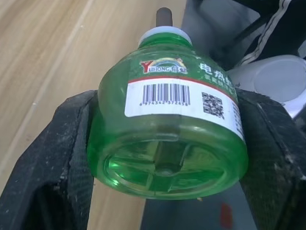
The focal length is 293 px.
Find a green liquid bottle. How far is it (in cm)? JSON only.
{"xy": [171, 122], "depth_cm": 6.5}
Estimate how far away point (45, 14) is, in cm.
26.9
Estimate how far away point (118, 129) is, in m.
0.069
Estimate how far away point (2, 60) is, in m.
0.230
